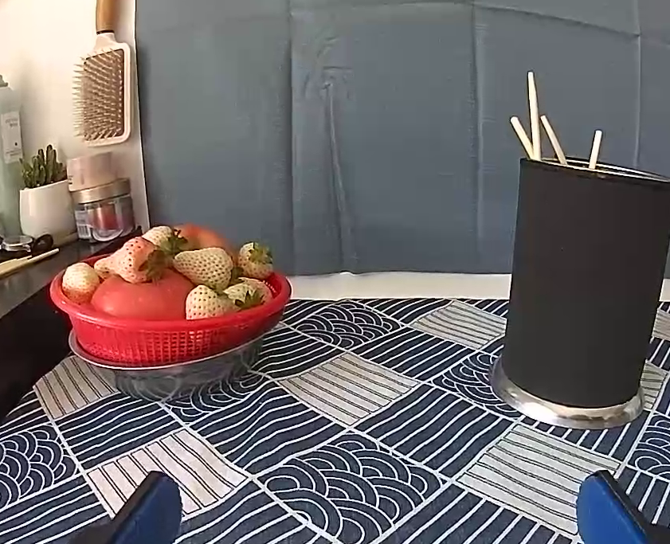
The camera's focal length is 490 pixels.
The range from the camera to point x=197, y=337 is 11 in.
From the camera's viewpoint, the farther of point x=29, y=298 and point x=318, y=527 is point x=29, y=298.
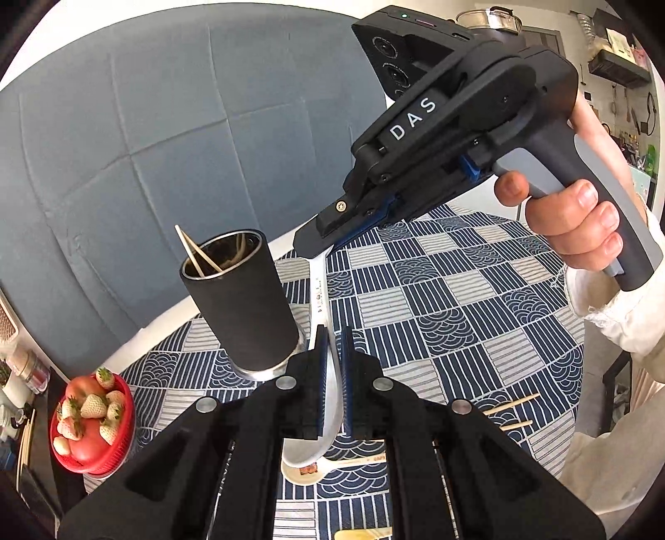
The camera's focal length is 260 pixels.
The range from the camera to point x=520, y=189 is 3 in.
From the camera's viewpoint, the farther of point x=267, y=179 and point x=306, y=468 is point x=267, y=179.
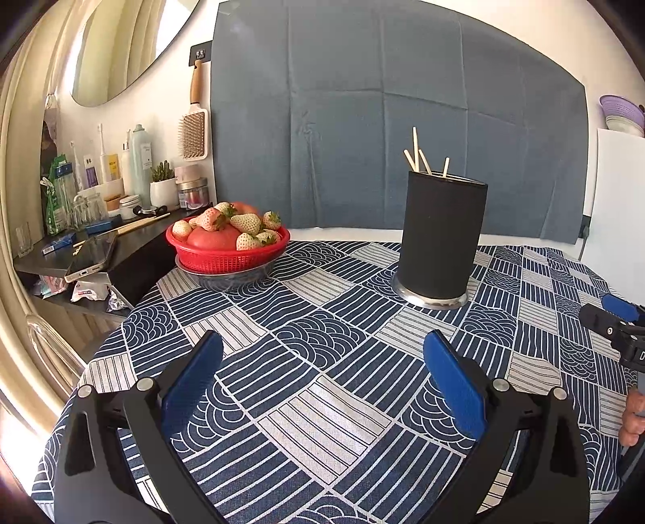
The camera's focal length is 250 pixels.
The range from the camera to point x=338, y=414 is 6 in.
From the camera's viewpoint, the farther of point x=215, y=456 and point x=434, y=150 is point x=434, y=150.
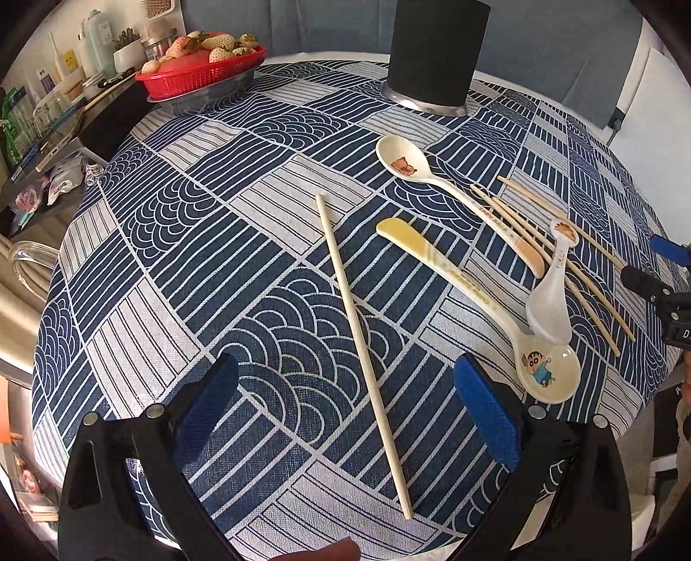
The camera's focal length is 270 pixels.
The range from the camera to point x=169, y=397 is 4 in.
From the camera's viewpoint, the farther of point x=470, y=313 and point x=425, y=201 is point x=425, y=201.
